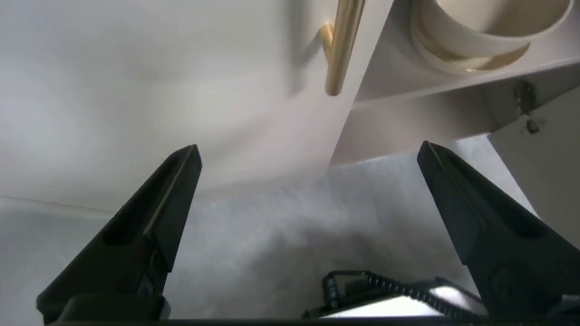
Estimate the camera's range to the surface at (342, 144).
Looks like 68.3 centimetres.
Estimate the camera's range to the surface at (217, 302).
Looks like 71.1 centimetres.
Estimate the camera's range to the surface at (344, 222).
Looks like 75.5 centimetres.
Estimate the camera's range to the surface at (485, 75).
Looks like 39.5 centimetres.
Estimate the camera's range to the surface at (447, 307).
Looks like 45.4 centimetres.
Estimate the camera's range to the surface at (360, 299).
Looks like 48.2 centimetres.
